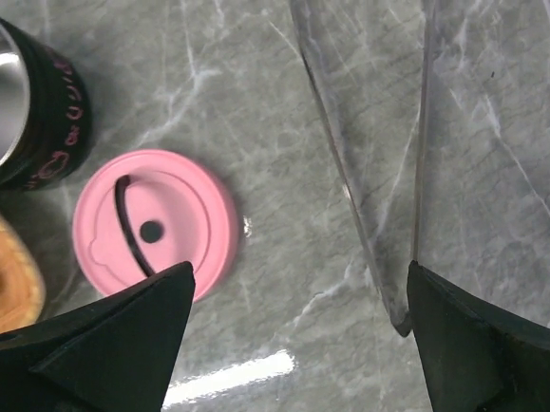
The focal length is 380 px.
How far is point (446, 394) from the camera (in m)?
0.105
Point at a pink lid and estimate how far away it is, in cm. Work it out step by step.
Location: (180, 211)
Endpoints: (74, 219), (238, 228)
Size in the image = √((238 - 74)² + (228 - 219)²) = 164 px
Real size ≈ 12.4 cm
Depth = focal length × real size / size in the image = 380 × 12.4 / 164 = 28.7 cm
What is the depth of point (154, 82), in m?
0.289
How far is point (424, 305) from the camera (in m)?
0.126
